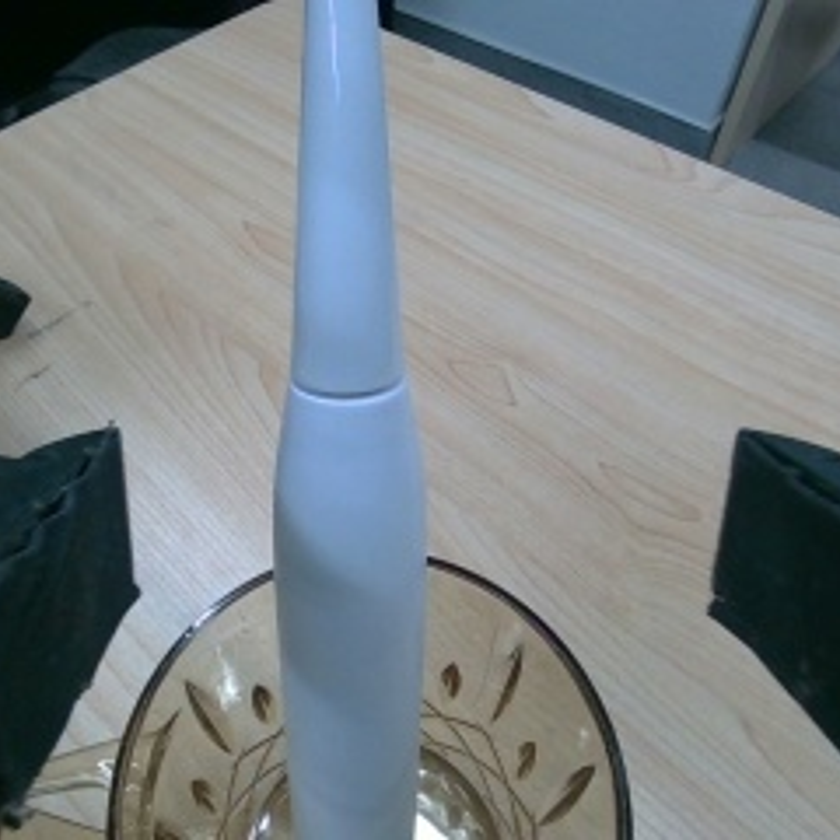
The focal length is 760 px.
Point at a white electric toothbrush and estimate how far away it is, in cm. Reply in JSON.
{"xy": [348, 488], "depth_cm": 10.2}
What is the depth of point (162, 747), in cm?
13.1
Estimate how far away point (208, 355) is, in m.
0.30
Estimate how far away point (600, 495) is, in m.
0.26
